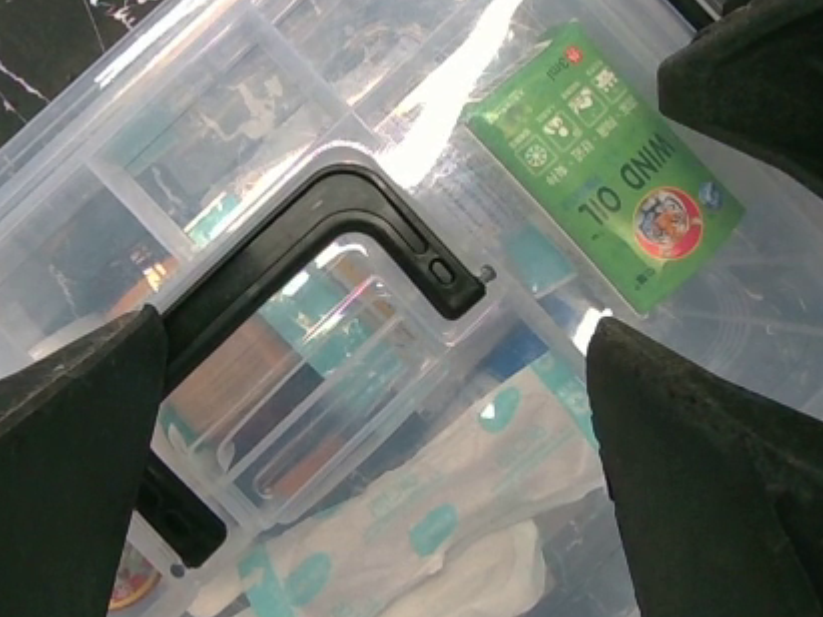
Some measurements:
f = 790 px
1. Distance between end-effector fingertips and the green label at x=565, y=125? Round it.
0.06 m
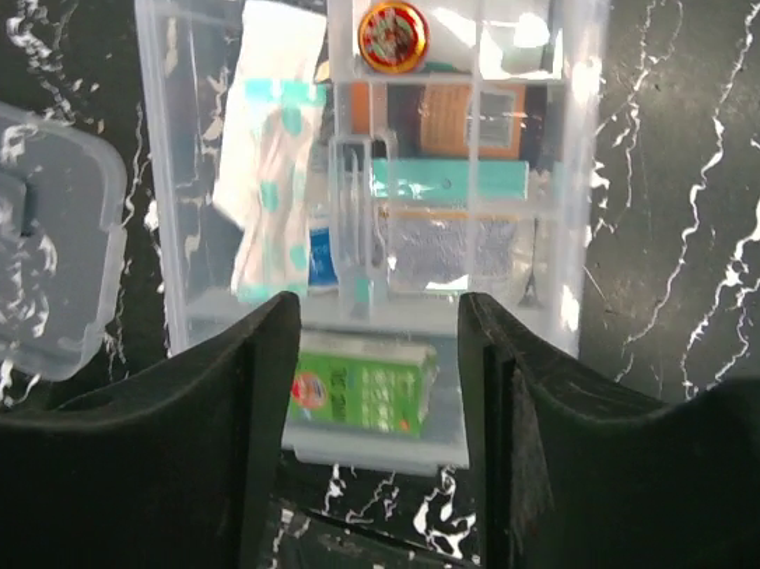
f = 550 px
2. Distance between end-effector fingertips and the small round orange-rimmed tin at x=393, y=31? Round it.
0.10 m
